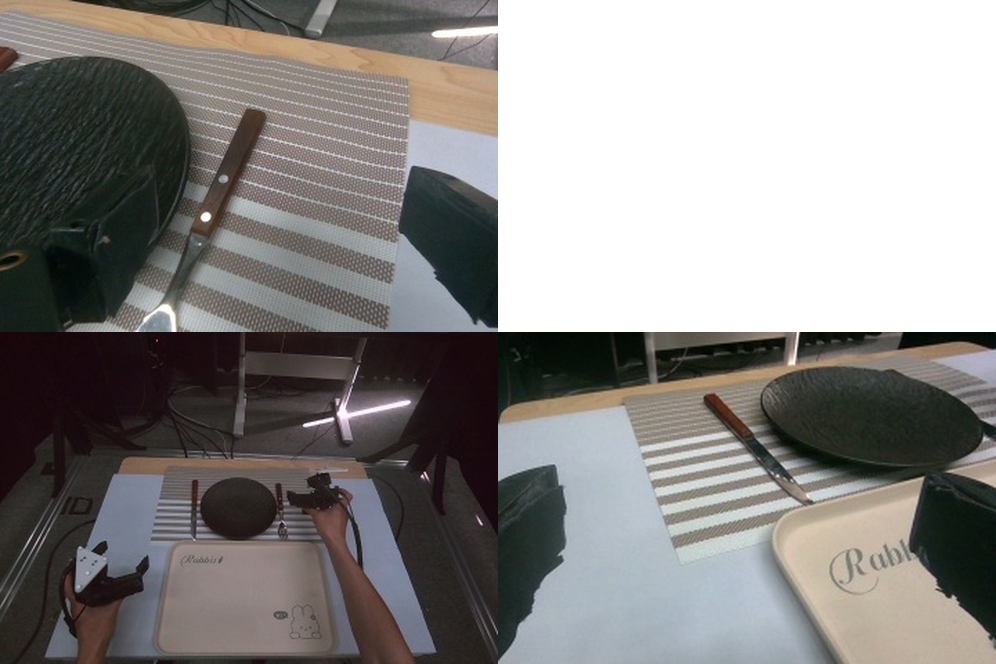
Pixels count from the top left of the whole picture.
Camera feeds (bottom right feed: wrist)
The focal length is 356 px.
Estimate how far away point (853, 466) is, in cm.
31.2
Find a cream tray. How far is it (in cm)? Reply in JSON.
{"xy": [862, 597], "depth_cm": 20.8}
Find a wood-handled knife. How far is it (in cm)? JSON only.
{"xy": [754, 445], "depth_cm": 33.8}
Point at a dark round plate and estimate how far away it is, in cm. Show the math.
Pixel: (872, 413)
Opposite edges: (761, 408), (991, 426)
Apparent span = sqrt((991 - 761)^2 + (426 - 408)^2) = 231 px
Actual span ≈ 24.0 cm
Distance from the camera = focal length * actual span / apparent span = 356 * 24.0 / 231 = 37.0 cm
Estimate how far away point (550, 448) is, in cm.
34.8
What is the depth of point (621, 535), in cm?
25.5
